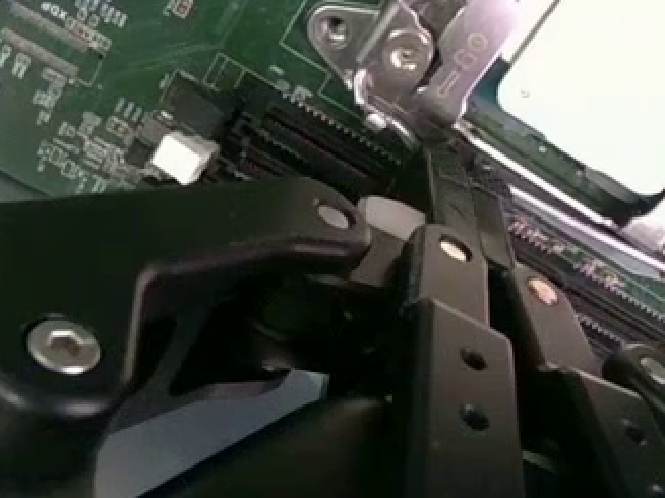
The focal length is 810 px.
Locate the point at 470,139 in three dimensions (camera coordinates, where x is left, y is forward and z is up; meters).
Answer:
(-0.026, 0.148, 0.020)

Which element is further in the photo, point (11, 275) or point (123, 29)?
point (123, 29)

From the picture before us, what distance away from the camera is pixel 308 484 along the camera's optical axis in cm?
7.5

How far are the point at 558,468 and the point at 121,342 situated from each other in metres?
0.051

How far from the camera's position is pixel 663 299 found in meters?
0.168

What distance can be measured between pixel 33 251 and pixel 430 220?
0.067m

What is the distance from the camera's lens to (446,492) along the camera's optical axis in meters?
0.070

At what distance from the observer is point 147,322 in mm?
87

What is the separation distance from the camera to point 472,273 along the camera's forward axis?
0.115m

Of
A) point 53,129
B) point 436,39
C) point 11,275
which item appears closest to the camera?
point 11,275

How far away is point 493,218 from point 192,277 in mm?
65

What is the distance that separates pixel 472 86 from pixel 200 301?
0.227 ft

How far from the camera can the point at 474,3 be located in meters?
0.132

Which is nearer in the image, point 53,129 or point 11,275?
point 11,275

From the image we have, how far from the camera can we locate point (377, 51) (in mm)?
141

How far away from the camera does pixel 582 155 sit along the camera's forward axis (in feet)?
0.472

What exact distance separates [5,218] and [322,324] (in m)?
0.044

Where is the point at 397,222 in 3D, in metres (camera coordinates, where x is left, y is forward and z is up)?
(-0.010, 0.128, 0.004)

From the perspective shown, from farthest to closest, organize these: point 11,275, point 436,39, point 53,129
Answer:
point 53,129, point 436,39, point 11,275

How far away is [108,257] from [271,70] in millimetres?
74

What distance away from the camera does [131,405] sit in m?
0.092

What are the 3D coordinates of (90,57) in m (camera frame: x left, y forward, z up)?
(0.045, 0.152, 0.036)

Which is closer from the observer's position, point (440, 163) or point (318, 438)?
point (318, 438)
